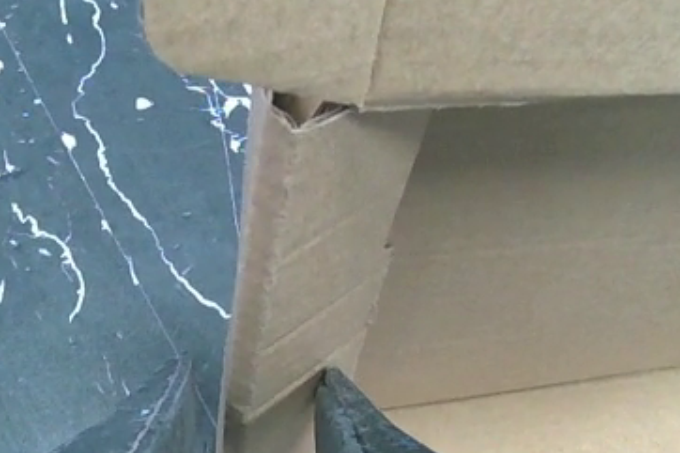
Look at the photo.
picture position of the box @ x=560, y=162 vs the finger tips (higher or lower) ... higher
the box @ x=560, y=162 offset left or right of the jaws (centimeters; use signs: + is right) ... 5.6
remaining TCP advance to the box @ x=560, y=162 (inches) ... 0.8
